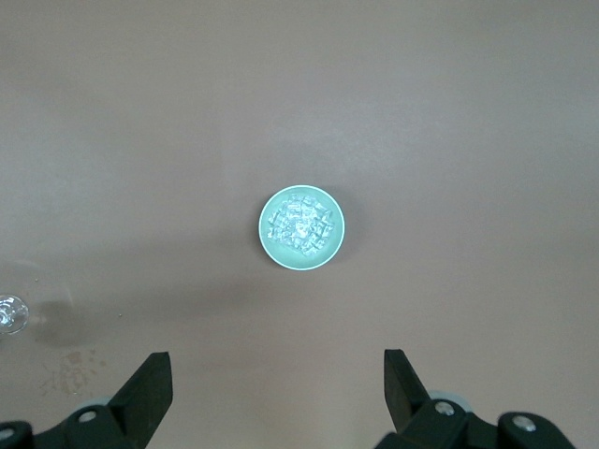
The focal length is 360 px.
Forward distance along the tool axis, fingertips to the green bowl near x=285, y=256? Reply in plain English.
42.9 centimetres or so.
